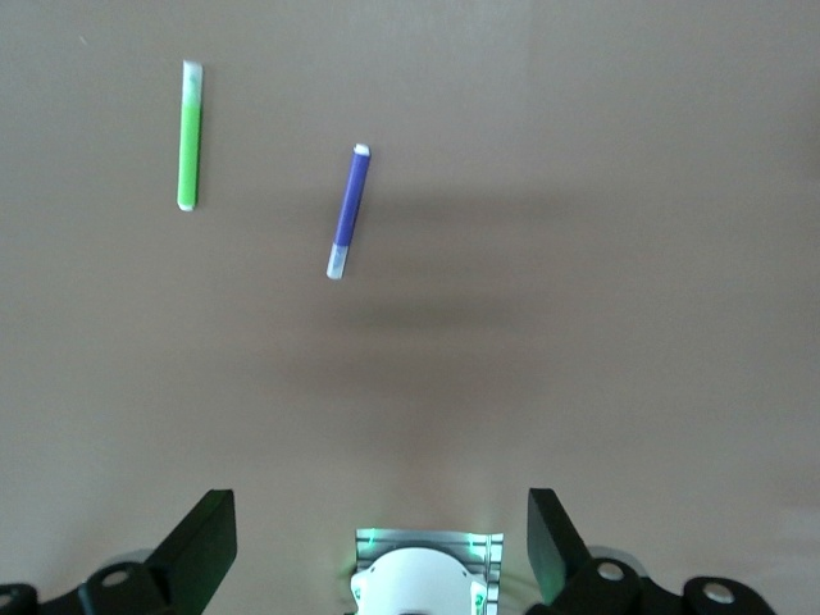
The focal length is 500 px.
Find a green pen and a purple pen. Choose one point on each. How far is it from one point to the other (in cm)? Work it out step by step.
Green pen: pixel (190, 133), depth ≈ 45.2 cm
Purple pen: pixel (347, 212), depth ≈ 47.6 cm
Gap in the image plane ≈ 15.7 cm
Depth gap = 47.6 - 45.2 = 2.4 cm
Total distance = sqrt(gap in the image plane^2 + depth gap^2) = sqrt(15.7^2 + 2.4^2) = 15.9 cm
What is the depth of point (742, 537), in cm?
61.7
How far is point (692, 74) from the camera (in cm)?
41.7
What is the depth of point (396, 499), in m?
0.622
